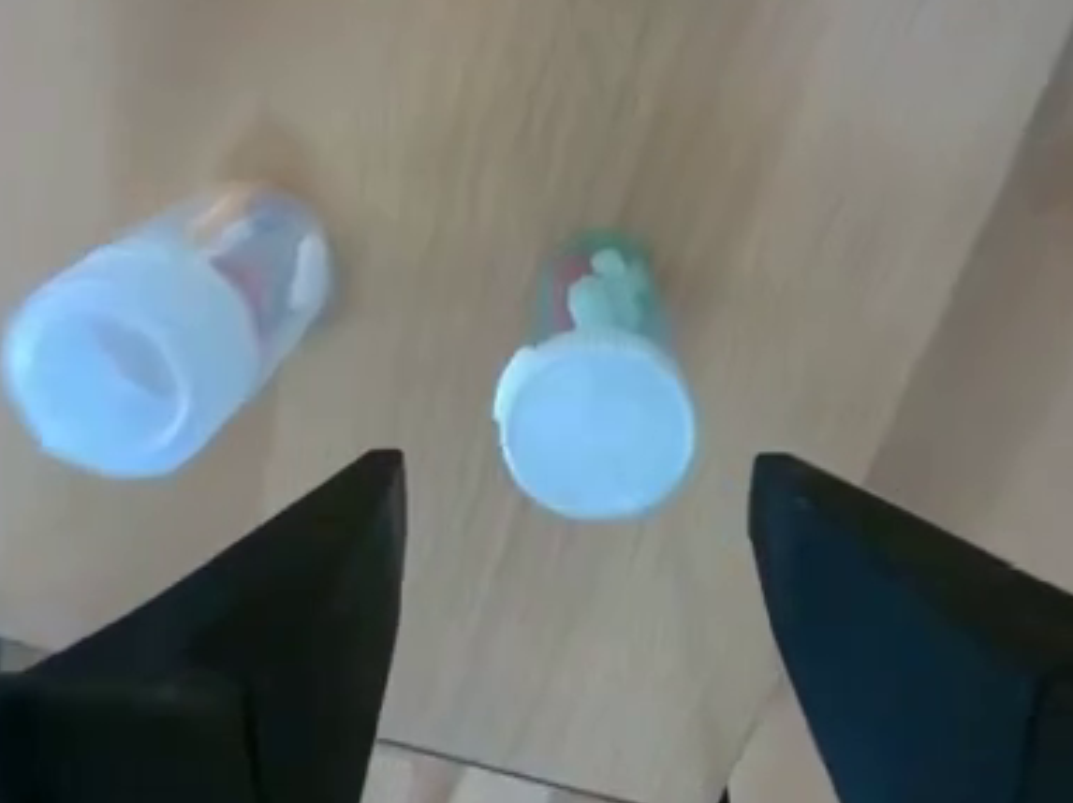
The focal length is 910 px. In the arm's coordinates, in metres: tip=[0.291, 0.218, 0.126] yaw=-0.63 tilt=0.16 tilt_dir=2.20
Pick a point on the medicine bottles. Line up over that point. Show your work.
Medicine bottles: at (594, 391)
Spot straight below the gripper: (591, 441)
Error right in the picture: about 0.000 m
Error up in the picture: about 0.007 m
Picture right, in the arm's axes = (cos(yaw), sin(yaw)) = (cos(-0.63), sin(-0.63)) = (0.808, -0.589)
Picture up, in the arm's axes = (-sin(yaw), cos(yaw)) = (0.589, 0.808)
Move = error right * picture right + error up * picture up = 0.000 * (0.808, -0.589) + 0.007 * (0.589, 0.808) = (0.004, 0.006) m
Target = tip + move = (0.291, 0.218) + (0.004, 0.006) = (0.295, 0.224) m
Length of the move = sqrt(0.004^2 + 0.006^2) = 0.007 m
Lined up already (within 0.02 m)? 0.007 < 0.02, so yes
